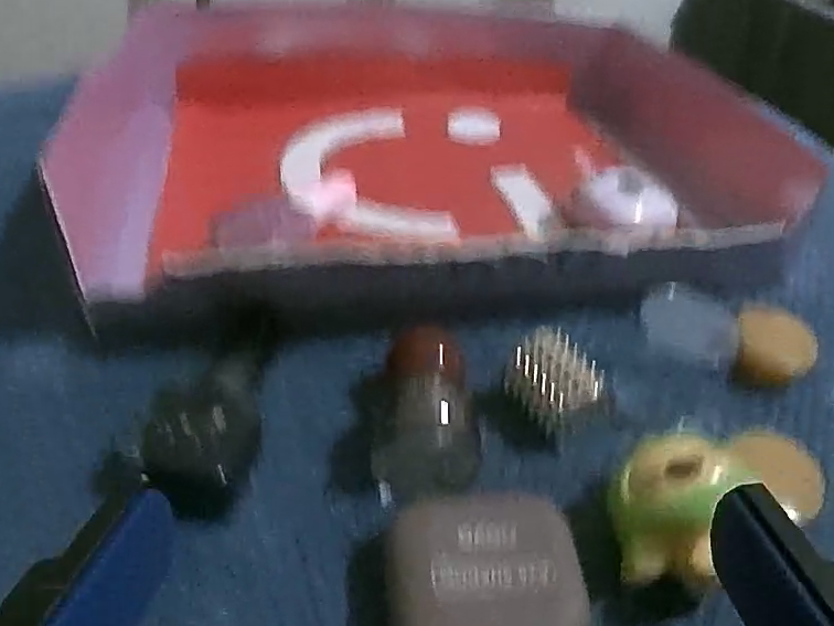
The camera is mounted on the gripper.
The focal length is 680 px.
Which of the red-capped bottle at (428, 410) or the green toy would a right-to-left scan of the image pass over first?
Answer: The green toy
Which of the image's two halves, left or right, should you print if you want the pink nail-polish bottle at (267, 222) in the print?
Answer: Left
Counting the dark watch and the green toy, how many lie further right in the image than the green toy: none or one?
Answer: None
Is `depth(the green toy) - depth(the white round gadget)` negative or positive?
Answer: Negative
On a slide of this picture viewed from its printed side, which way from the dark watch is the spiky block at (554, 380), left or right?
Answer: Right
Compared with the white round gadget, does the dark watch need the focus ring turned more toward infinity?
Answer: No
